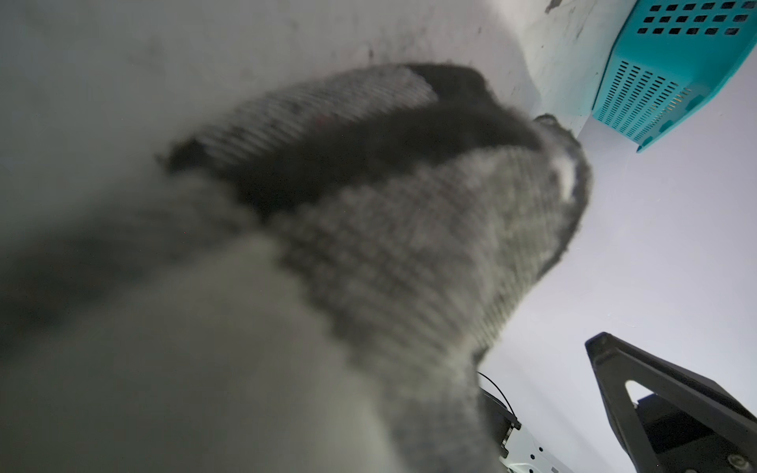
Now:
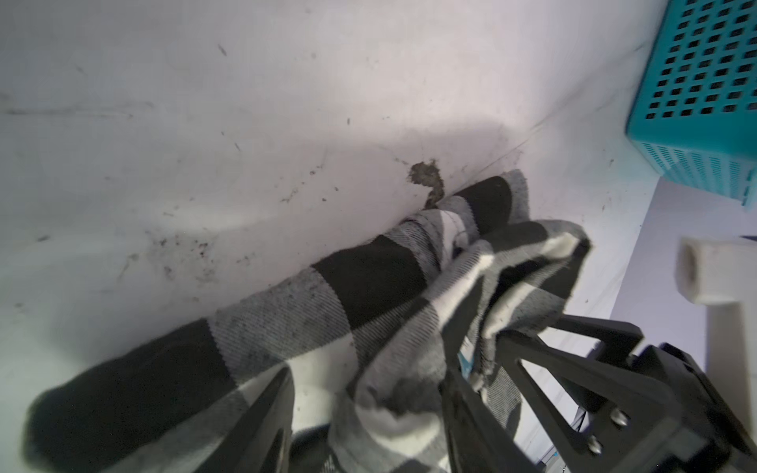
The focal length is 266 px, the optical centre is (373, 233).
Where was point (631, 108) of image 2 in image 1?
[627, 20]
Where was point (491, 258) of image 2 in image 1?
moved
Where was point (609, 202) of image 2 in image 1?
[574, 120]
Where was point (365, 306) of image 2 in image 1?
moved
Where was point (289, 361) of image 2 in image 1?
moved
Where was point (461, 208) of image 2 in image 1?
moved
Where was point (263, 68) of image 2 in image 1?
out of view
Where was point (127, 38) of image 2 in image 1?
out of view
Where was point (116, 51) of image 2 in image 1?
out of view
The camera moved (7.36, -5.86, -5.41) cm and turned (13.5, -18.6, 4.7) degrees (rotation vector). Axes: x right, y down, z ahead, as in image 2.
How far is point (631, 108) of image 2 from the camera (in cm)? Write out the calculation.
In image 1: (627, 20)
Lens distortion: small, but non-square pixels can throw off triangulation
Depth by eye ≈ 30.6 cm
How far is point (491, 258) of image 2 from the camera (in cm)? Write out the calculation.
In image 1: it moved, so can't triangulate
Depth by eye ≈ 12.0 cm
